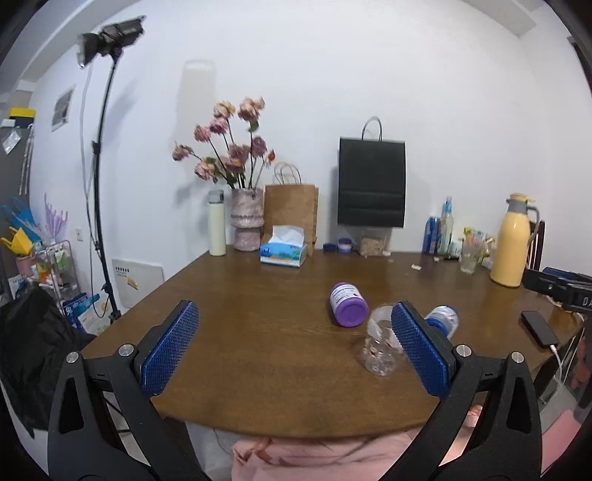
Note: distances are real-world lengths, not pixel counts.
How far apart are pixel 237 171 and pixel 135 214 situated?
674mm

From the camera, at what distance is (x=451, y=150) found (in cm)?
80.8

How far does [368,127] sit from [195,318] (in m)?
0.94

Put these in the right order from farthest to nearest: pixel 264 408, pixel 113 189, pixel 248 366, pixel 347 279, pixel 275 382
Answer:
pixel 113 189 → pixel 347 279 → pixel 248 366 → pixel 275 382 → pixel 264 408

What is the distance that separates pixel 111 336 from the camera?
279mm

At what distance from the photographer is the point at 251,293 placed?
0.52 metres

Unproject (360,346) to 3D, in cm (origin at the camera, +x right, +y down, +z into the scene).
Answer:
(11.1, 18.6, 33.5)

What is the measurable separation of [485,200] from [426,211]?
394 mm

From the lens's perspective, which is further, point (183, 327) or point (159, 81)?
point (159, 81)

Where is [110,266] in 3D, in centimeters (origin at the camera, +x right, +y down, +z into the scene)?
(-110.8, 19.1, 104.1)

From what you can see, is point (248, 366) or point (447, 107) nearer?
point (248, 366)

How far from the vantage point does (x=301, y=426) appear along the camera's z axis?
18.8 centimetres

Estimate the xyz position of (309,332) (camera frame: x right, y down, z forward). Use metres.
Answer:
(0.028, 0.173, 0.382)

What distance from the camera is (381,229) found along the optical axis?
876 millimetres

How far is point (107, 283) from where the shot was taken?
679mm

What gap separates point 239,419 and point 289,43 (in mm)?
1211

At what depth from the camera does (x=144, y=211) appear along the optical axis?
963 millimetres

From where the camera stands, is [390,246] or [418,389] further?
[390,246]

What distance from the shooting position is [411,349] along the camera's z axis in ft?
0.27

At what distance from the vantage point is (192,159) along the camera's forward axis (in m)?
0.90

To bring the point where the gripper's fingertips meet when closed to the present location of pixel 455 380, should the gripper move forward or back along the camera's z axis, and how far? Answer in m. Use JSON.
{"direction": "back", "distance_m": 0.082}

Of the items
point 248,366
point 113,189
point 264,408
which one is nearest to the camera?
point 264,408

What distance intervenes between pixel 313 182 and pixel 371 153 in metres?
0.26

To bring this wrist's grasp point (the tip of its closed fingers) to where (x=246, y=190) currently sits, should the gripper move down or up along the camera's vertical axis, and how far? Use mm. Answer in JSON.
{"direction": "up", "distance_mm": 196}

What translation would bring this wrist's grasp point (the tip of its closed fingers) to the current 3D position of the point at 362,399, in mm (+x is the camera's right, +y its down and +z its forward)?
(87, 174, 94)

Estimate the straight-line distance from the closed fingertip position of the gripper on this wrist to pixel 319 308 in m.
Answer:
0.36

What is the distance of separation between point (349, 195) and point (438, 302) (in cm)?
47.1
